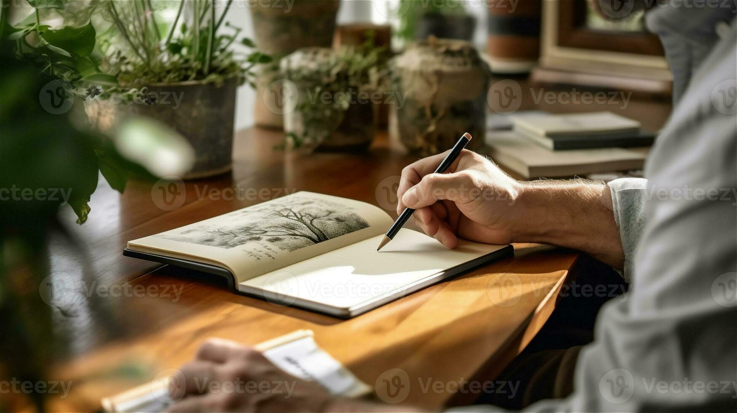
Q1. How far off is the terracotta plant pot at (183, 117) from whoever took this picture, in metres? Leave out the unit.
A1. 1.160

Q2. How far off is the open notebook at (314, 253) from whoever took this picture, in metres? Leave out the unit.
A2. 0.917

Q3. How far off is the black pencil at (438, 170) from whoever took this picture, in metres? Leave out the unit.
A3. 0.986

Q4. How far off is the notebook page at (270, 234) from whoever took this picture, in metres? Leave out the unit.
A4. 0.924

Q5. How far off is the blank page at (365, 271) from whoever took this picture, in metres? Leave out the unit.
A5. 0.880

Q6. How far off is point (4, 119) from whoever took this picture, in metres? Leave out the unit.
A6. 0.489

